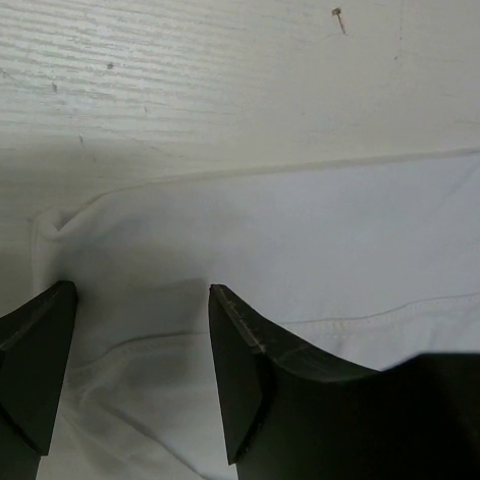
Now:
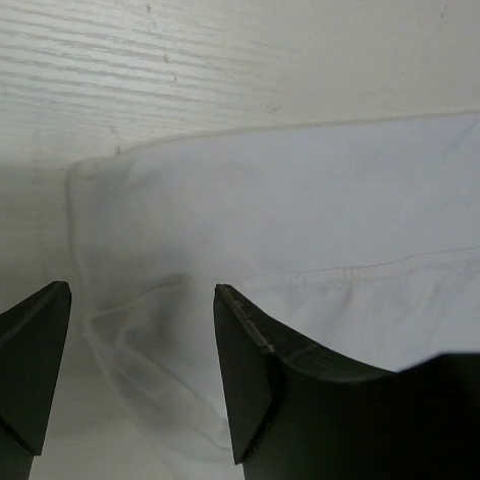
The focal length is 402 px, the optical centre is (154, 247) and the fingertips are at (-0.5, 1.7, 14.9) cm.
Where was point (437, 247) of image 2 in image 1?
[432, 295]
